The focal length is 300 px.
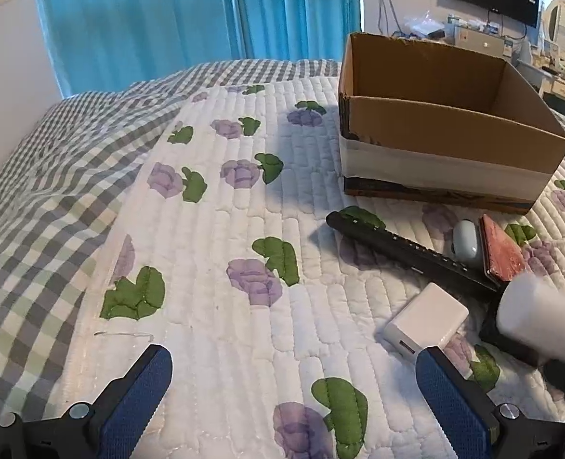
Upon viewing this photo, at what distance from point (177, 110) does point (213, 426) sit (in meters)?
0.35

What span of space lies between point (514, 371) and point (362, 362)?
12.1 centimetres

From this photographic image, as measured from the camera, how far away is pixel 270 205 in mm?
258

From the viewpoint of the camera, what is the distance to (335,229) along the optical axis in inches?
9.12

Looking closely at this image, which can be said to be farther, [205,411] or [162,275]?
[162,275]

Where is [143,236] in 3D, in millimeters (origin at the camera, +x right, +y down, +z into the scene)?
(-85, 2, 167)

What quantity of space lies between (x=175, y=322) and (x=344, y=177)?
193 mm

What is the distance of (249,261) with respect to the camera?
21.7cm

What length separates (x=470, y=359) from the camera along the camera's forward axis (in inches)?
6.33

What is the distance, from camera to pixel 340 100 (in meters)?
0.21

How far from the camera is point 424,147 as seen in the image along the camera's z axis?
0.694 feet

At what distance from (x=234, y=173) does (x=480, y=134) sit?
8.69 inches

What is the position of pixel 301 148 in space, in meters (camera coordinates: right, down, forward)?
(0.021, -0.089, 0.317)

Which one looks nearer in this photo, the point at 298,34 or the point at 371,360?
the point at 371,360

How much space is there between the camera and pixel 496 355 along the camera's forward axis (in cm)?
15.9

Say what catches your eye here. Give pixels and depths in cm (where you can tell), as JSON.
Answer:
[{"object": "red booklet", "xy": [505, 257], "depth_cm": 19.1}, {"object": "long black comb", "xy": [411, 255], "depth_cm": 20.2}, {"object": "cardboard box", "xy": [444, 127], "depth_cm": 19.3}, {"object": "white bottle", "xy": [562, 327]}, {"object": "small grey case", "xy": [468, 242], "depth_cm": 21.1}, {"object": "quilt", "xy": [218, 320], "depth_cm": 17.0}]

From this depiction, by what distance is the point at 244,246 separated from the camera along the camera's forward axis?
0.23 meters

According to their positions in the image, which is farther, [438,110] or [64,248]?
[438,110]
